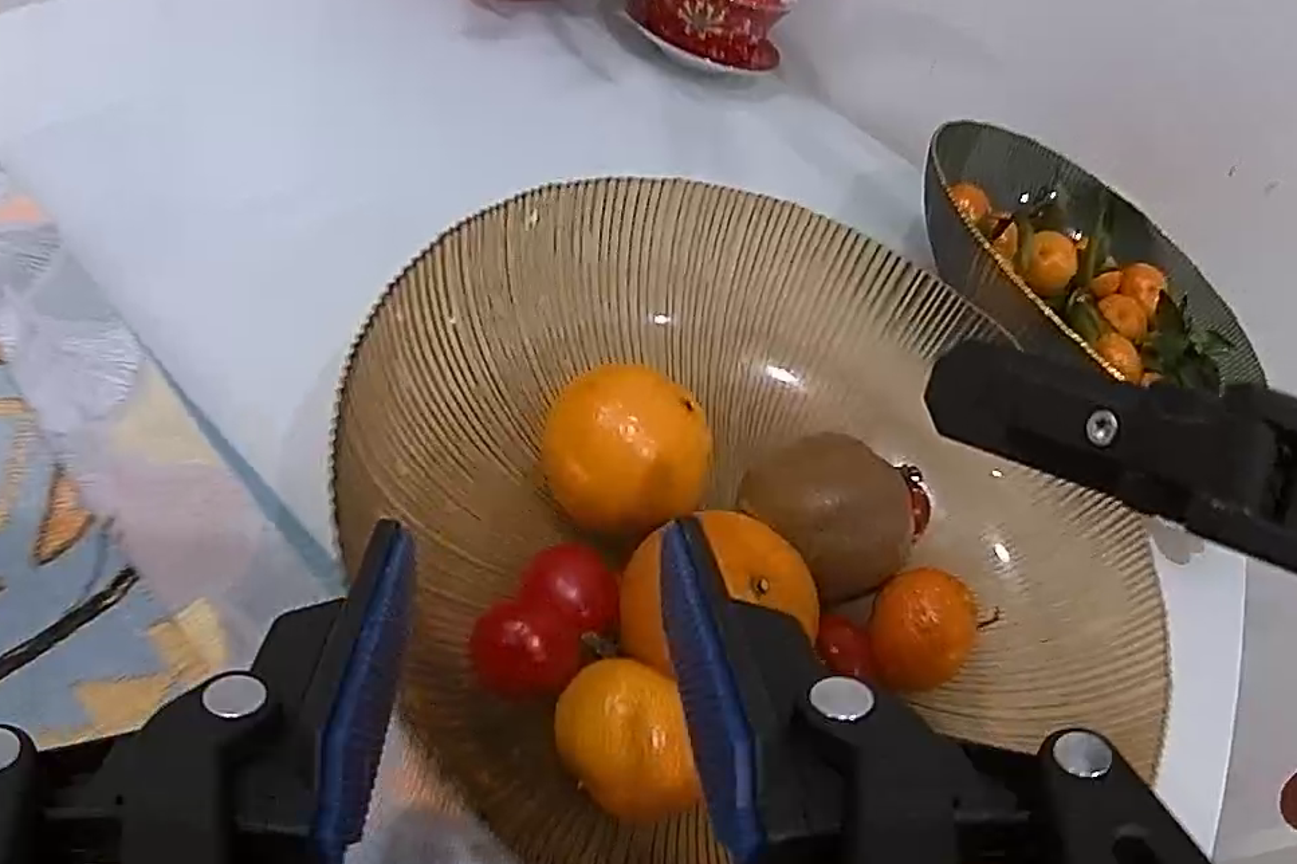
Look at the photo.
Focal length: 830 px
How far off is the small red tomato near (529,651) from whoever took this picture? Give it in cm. The camera is 19.5 centimetres from the small red tomato near (529,651).
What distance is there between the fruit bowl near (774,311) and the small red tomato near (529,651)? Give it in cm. Just about 17.5 centimetres.
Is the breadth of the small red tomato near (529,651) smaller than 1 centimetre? no
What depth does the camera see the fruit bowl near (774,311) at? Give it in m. Somewhere near 0.313 metres.
